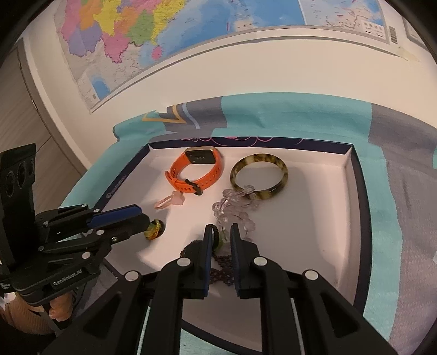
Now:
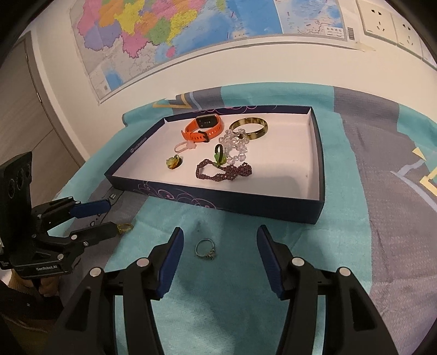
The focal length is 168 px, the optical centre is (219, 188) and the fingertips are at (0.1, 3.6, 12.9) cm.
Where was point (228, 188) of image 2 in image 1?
[223, 296]
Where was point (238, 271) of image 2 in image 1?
out of view
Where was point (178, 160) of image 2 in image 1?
[159, 229]
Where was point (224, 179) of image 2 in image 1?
[218, 281]
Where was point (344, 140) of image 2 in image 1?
[389, 203]
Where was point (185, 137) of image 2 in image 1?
[170, 181]
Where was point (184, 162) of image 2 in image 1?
[167, 230]
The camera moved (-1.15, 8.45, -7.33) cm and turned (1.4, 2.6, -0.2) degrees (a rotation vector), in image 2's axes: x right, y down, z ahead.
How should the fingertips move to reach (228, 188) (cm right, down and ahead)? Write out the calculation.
Same point in image 1: (223, 296)
Lens distortion: too large to triangulate
Depth ≈ 17.9 cm
Right of the camera = (x − centre x) × depth / focal length = (228 − 219) × 17.9 / 168 = 1.0 cm
Down from the camera = (y − centre y) × depth / focal length = (188 − 188) × 17.9 / 168 = 0.0 cm
From the fingertips = (right, down, depth) − fingertips = (1.0, 0.0, 17.9) − (0.1, 3.6, 12.9) = (0.9, -3.6, 5.0) cm
If I closed now, would that point be between the fingertips? no
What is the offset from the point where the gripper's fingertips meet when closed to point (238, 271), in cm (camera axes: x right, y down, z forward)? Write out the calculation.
Same point in image 1: out of view, so can't triangulate
Depth ≈ 11.8 cm
Right of the camera ≈ 1.4 cm
Down from the camera ≈ 6.4 cm
From the fingertips = (right, down, depth) − fingertips = (1.4, 6.4, 11.8) − (0.1, 3.6, 12.9) = (1.3, 2.8, -1.1) cm
If I closed now, would that point be between the fingertips? no
